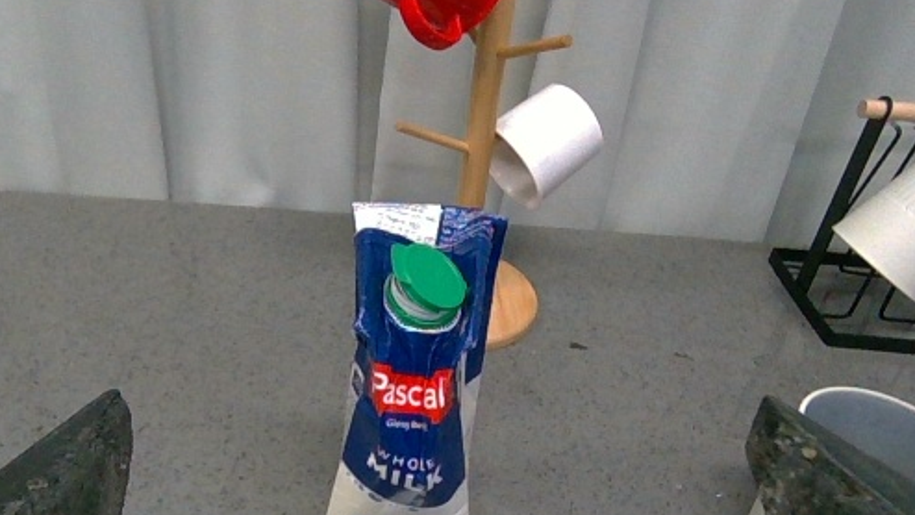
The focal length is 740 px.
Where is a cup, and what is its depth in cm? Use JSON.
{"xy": [549, 134], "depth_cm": 51.4}
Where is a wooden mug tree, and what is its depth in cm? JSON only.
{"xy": [517, 304], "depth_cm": 58.7}
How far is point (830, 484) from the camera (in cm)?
8.3
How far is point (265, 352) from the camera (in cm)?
53.8
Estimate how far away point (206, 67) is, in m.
0.65
